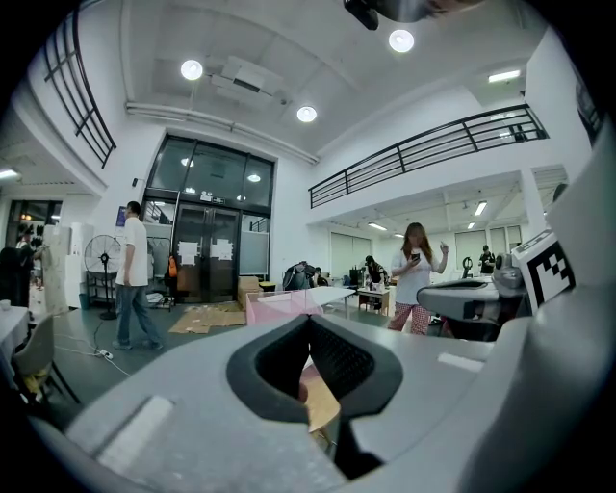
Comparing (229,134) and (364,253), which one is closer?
(229,134)

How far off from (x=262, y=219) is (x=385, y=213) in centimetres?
355.5

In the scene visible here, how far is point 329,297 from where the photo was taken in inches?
57.96

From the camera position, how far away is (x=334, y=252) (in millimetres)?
5353

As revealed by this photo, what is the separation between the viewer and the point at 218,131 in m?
3.008

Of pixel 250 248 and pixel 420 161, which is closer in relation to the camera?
pixel 420 161

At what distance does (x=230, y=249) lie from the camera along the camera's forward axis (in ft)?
11.303

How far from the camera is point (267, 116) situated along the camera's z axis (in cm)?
309.0

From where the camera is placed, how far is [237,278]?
3.477 metres

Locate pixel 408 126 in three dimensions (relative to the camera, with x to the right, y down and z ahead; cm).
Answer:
(225.1, -264.7, 226.6)

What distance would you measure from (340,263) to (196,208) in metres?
4.950

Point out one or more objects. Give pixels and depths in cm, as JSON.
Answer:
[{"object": "pink organizer", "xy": [289, 303], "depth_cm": 70.1}]

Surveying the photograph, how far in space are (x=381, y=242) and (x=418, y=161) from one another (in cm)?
525.2

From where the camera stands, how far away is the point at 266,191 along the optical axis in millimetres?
4226

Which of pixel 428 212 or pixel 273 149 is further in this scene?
pixel 273 149

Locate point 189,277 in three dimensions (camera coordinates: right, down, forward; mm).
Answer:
(-2734, 739, 2801)

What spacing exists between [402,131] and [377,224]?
273.1 centimetres

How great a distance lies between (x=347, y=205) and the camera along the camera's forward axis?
339.7 centimetres
